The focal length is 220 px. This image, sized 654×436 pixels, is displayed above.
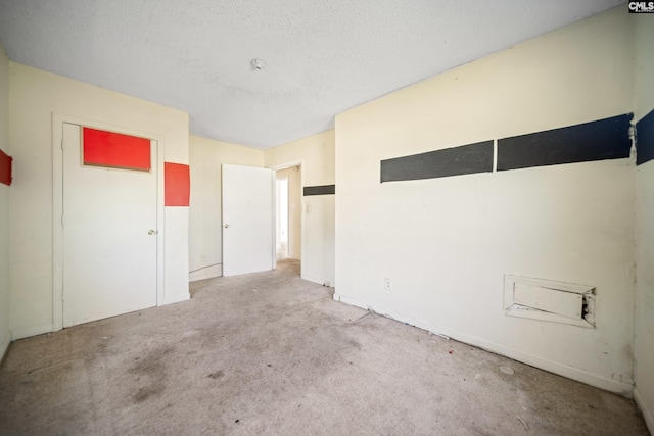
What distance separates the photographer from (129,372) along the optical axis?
164cm

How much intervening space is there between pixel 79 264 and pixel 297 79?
2970mm

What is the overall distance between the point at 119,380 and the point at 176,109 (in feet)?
9.64

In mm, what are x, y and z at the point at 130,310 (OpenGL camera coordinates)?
(-2300, -1087, -2623)

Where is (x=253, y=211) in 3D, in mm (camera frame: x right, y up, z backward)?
(-1462, 123, -4488)

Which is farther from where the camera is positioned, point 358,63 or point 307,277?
point 307,277

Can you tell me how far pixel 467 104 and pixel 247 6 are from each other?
1.90 meters

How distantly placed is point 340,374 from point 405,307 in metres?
1.09

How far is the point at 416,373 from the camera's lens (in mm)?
1656

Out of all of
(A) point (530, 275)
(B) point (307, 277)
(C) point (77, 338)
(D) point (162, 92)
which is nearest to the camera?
(A) point (530, 275)

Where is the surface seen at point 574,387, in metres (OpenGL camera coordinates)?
(1.66, -1.14, -1.50)

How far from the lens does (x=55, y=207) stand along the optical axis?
2.22 metres

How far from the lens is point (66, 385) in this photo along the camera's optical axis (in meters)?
1.50

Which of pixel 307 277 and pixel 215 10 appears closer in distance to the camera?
pixel 215 10

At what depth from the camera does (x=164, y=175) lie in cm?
286

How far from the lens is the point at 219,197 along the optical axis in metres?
4.26

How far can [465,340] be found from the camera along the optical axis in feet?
6.59

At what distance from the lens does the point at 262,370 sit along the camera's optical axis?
65.9 inches

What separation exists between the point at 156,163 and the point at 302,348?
278cm

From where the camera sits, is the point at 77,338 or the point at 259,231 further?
the point at 259,231

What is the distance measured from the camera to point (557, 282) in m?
1.63

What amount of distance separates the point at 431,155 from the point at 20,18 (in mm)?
3334

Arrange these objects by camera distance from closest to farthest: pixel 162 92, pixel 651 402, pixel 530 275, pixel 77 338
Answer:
1. pixel 651 402
2. pixel 530 275
3. pixel 77 338
4. pixel 162 92
